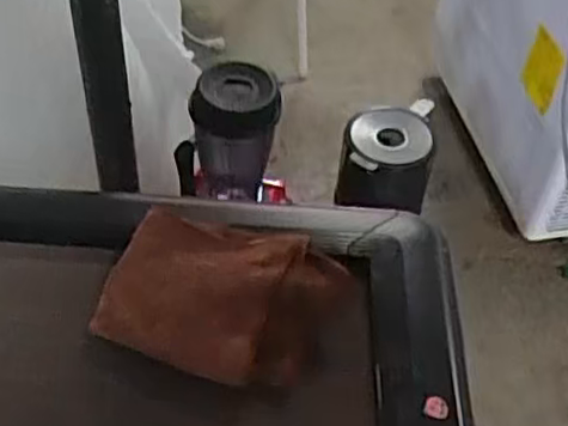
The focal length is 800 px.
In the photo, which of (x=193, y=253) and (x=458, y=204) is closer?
(x=193, y=253)

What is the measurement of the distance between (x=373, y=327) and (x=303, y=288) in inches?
2.46

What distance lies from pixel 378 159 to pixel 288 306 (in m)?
0.69

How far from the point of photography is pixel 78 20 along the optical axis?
3.885ft

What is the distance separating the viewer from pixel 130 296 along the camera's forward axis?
0.64 metres

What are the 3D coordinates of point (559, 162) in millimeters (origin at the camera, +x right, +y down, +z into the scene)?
(513, -96, 1549)

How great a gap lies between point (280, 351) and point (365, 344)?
0.07 m

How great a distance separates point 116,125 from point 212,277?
2.561 feet

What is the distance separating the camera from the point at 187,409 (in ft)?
1.96

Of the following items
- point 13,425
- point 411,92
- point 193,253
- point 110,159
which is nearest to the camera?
point 13,425

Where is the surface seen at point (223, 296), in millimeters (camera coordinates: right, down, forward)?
(-48, 65, 622)

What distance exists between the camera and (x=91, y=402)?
0.60 metres

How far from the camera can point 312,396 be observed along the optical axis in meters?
0.61

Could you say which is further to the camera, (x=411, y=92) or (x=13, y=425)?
(x=411, y=92)

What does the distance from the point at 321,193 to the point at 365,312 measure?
1.29 m

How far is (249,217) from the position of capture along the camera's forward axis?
0.72m

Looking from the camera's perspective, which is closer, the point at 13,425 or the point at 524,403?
the point at 13,425

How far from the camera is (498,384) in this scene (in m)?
1.49

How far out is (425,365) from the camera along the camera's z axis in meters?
0.63

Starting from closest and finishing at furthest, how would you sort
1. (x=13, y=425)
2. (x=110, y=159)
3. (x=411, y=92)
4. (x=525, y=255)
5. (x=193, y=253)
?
1. (x=13, y=425)
2. (x=193, y=253)
3. (x=110, y=159)
4. (x=525, y=255)
5. (x=411, y=92)

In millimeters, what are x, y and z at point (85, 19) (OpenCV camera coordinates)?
(-303, -295, 1190)

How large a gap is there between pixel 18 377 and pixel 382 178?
0.80 meters

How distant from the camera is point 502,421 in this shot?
56.77 inches
